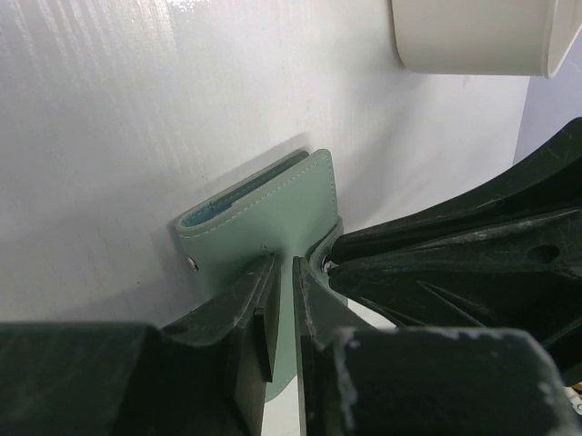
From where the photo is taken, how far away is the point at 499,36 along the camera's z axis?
0.560 ft

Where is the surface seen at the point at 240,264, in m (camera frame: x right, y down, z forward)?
(-0.022, 0.018, 0.143)

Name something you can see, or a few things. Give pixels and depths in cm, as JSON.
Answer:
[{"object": "green wallet", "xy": [273, 213], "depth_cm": 14.7}]

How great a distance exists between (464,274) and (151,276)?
0.390 ft

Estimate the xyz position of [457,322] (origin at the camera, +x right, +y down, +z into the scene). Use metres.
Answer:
(0.068, 0.044, 0.149)

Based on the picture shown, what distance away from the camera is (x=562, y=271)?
121 millimetres

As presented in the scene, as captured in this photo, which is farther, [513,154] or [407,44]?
[513,154]

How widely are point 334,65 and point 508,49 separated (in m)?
0.086

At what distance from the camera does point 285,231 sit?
156 mm

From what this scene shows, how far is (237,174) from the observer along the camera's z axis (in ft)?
0.480

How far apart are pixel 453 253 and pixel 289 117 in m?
0.091

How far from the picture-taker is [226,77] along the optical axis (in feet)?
0.429

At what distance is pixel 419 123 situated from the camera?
0.875 ft

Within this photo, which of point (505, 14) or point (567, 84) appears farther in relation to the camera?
point (567, 84)

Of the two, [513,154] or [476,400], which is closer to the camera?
[476,400]

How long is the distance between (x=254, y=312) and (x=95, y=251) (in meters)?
0.058

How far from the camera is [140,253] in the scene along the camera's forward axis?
0.122 meters

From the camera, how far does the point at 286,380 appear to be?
188 mm
